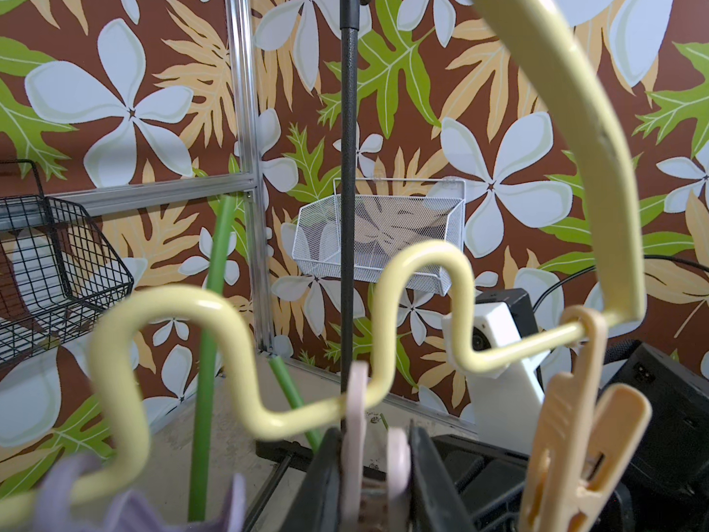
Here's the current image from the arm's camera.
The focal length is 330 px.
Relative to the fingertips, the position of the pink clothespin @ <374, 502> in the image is lower.
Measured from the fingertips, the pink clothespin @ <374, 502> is 1.7 cm away.
